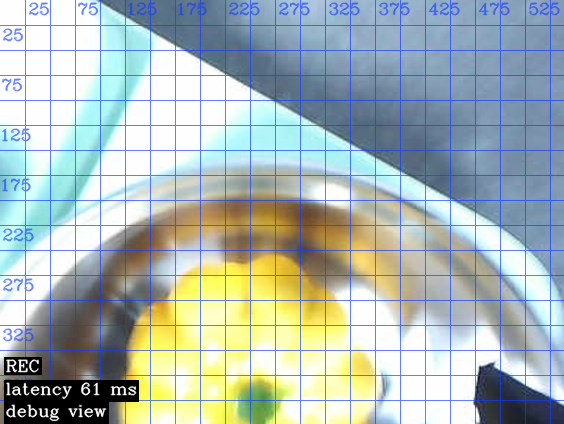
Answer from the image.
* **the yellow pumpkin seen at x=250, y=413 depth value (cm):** 19
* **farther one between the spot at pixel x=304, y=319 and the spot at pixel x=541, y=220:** spot at pixel x=541, y=220
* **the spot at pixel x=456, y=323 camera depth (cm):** 16
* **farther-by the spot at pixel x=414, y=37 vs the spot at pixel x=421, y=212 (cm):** 15
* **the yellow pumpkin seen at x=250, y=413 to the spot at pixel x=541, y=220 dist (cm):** 18
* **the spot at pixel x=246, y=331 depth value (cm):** 19
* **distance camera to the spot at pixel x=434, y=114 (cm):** 30
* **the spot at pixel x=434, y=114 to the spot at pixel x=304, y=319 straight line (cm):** 14
